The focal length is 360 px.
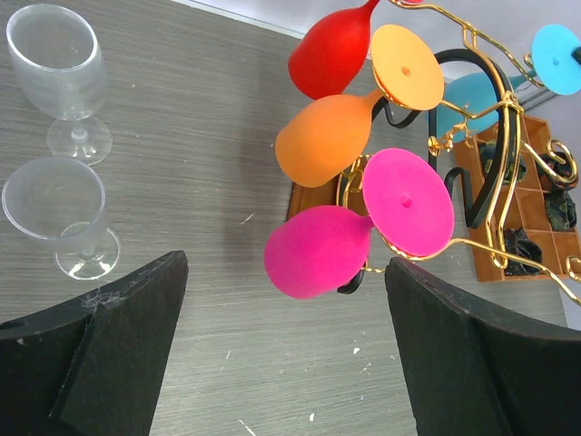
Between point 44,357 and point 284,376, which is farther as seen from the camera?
point 284,376

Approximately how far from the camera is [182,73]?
1.645 feet

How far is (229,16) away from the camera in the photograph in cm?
55.9

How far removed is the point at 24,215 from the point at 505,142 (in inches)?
13.77

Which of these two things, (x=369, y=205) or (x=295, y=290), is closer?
(x=369, y=205)

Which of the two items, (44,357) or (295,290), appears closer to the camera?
(44,357)

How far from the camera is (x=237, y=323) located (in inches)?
17.59

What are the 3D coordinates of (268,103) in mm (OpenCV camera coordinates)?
(-35, -180, 548)

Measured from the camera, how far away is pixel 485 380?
7.4 cm

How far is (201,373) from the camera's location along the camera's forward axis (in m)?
0.415

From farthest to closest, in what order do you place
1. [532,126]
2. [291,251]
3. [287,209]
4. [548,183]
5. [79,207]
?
[532,126] → [548,183] → [287,209] → [291,251] → [79,207]

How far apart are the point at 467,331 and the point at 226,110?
0.490 m

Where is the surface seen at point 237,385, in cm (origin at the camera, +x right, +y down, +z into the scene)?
(-6.5, 20.0, 42.8)

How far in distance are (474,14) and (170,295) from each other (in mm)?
715

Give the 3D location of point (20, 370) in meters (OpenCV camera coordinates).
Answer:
(-0.044, 0.024, 0.057)

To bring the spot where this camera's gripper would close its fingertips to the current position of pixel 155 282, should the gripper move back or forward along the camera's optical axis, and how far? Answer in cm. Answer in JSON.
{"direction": "back", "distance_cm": 3.5}

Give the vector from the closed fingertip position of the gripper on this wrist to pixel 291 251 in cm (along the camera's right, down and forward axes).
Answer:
(0.3, 1.0, 15.3)

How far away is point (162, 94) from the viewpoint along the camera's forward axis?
48.1cm

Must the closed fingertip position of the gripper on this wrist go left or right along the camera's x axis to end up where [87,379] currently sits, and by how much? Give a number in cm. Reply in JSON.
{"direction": "left", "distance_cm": 4.2}

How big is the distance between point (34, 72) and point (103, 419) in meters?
0.278

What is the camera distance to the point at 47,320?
0.249ft

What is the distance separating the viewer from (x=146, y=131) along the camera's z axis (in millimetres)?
460

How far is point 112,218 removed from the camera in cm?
41.7

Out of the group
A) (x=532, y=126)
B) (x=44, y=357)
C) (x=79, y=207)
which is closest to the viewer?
(x=44, y=357)

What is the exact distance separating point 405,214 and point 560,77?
285 millimetres

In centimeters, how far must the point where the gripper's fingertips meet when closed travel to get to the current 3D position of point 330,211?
15.9

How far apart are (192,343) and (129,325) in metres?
0.352
